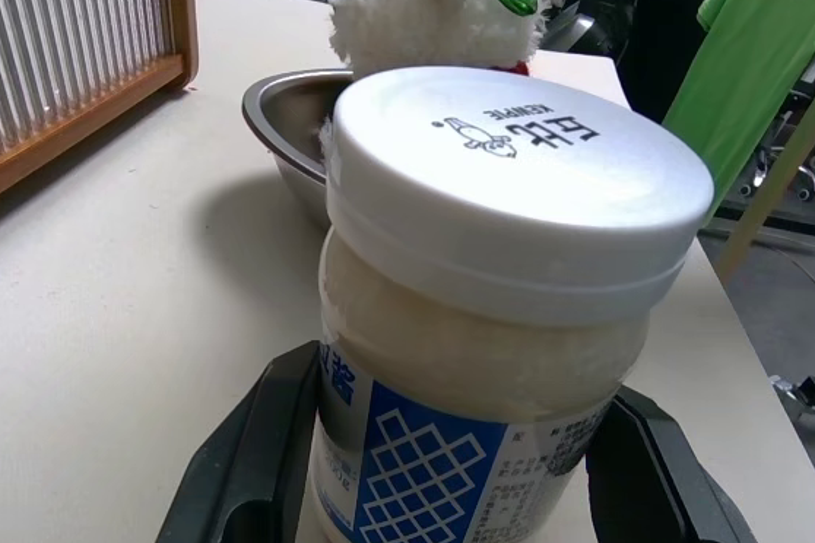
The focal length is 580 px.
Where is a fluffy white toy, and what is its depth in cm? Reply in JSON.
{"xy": [395, 22], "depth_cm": 18.9}
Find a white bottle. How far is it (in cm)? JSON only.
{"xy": [514, 218], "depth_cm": 6.1}
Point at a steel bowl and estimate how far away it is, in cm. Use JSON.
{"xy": [288, 105], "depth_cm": 24.7}
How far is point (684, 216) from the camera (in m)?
0.067
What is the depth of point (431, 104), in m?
0.083
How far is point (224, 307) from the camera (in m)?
0.193
